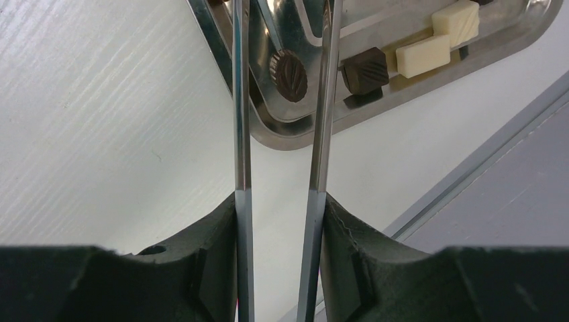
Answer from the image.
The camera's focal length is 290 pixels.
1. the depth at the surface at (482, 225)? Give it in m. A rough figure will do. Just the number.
0.32
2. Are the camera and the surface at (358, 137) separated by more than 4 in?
Yes
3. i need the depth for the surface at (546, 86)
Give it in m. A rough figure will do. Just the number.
0.26
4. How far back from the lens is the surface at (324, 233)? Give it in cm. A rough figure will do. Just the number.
11
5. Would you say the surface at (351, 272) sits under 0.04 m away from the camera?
No
